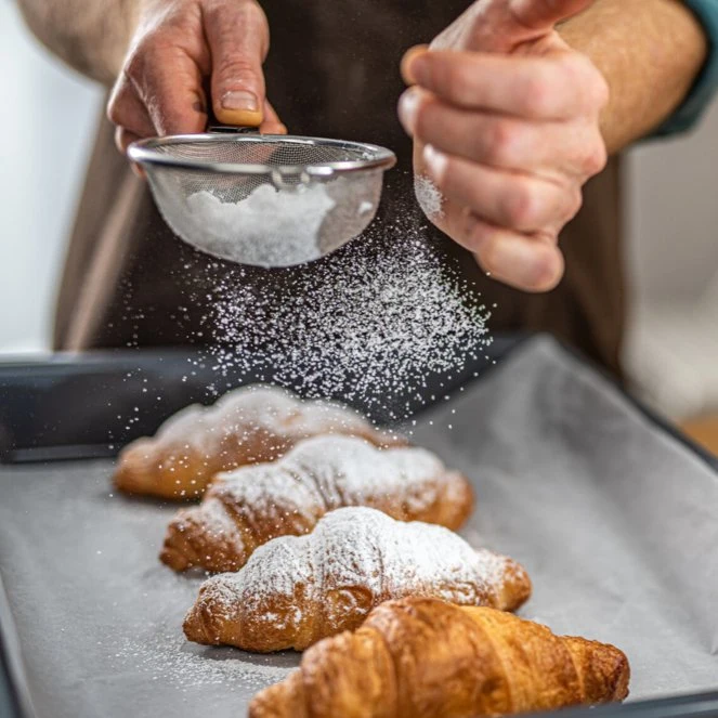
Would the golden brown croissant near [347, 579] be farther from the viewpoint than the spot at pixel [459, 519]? no
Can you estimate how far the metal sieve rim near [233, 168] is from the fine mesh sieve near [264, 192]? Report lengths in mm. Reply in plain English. approx 20 mm
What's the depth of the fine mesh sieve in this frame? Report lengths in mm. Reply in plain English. Roughly 576 mm.
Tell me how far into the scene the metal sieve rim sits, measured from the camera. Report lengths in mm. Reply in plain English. The metal sieve rim sits about 560 mm away.
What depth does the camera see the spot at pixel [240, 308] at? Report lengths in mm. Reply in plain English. It's 610 mm away.
